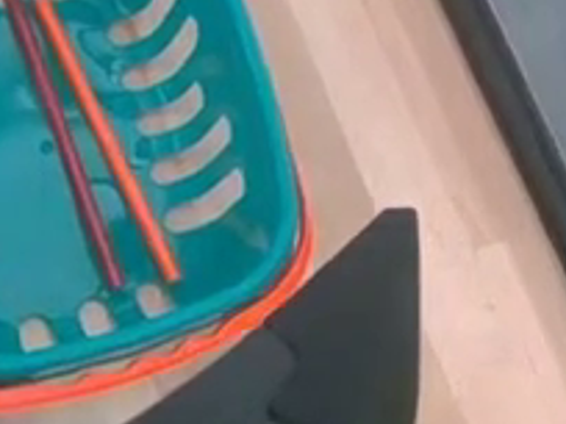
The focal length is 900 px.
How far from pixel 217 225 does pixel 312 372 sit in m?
0.383

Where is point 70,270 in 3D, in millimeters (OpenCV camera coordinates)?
(-98, 26, 449)

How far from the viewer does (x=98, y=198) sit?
0.461m

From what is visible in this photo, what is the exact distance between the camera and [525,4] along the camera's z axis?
1.703 m

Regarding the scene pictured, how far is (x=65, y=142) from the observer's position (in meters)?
0.462

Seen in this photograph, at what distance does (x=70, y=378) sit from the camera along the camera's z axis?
1.164 ft

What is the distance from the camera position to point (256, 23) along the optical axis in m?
0.513

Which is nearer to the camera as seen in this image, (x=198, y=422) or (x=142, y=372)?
(x=198, y=422)

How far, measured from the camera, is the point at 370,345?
7.2 cm

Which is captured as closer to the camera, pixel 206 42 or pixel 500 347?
pixel 206 42

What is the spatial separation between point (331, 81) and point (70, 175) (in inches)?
6.00

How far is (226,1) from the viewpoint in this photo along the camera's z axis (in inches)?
15.49

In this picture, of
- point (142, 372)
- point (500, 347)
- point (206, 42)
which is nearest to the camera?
point (142, 372)

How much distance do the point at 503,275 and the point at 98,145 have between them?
0.765ft

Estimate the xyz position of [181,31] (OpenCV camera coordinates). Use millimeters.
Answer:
(-49, -90, 450)

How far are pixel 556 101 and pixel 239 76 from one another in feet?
4.536

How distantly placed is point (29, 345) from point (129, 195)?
8.3 centimetres

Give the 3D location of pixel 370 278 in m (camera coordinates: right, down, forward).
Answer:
(0.008, 0.006, 0.085)

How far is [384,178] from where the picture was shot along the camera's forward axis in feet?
1.668

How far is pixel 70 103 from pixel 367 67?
167mm

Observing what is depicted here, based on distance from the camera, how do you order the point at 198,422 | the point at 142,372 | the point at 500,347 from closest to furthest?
1. the point at 198,422
2. the point at 142,372
3. the point at 500,347

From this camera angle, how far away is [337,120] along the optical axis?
51.0 cm
